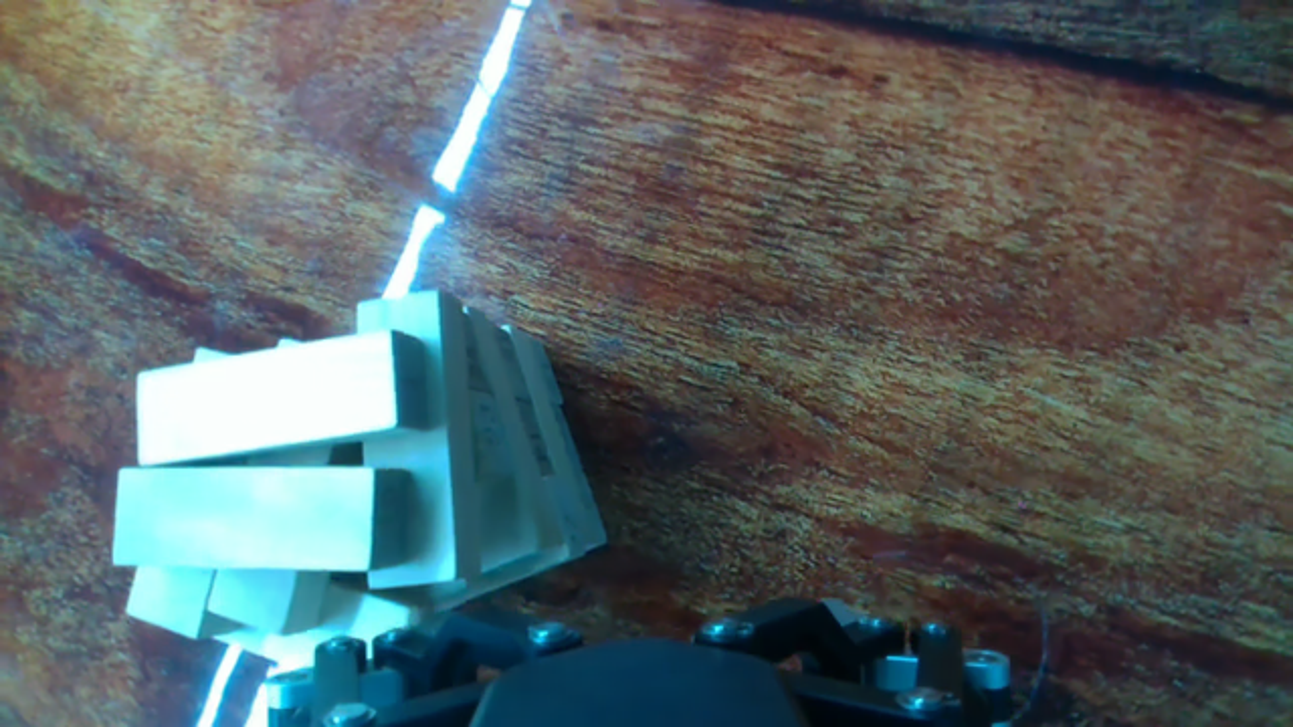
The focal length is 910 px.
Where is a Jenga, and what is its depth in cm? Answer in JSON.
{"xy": [346, 485], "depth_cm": 22.2}
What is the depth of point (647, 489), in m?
0.307
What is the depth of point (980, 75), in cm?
29.7
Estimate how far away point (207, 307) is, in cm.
36.7
